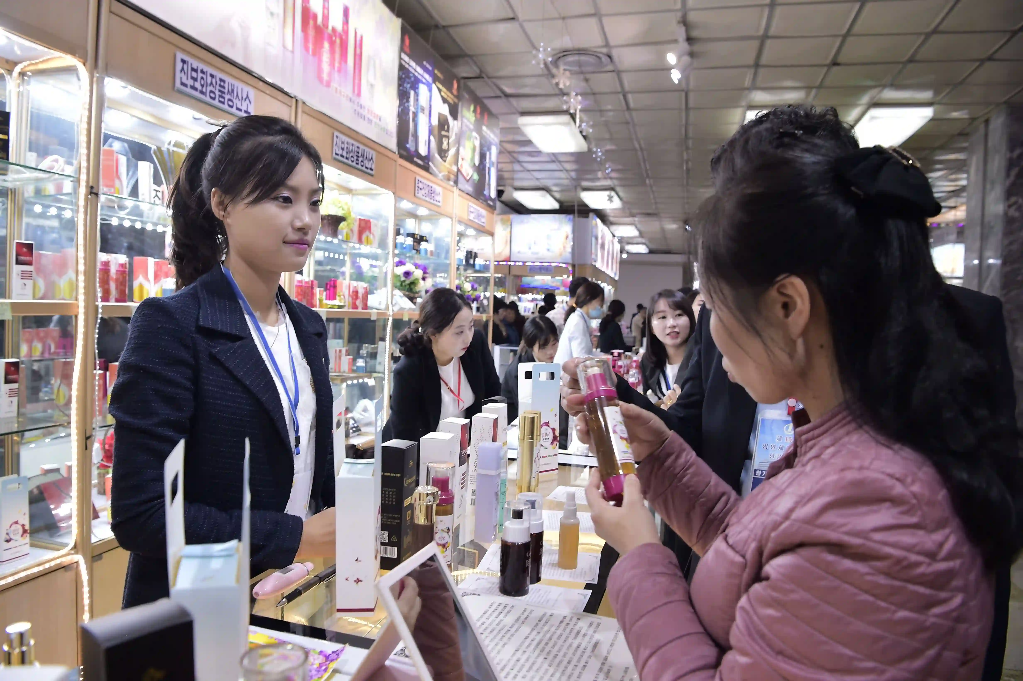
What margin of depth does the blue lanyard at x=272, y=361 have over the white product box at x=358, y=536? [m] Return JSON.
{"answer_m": 0.180}
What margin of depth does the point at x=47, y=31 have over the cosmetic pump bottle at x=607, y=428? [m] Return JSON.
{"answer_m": 0.576}
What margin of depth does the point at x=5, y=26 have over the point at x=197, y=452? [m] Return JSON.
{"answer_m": 0.421}
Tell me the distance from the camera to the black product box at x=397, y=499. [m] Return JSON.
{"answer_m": 1.126}
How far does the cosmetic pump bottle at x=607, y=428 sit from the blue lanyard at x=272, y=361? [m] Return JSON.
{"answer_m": 0.505}
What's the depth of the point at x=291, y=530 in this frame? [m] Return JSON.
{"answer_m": 1.059}
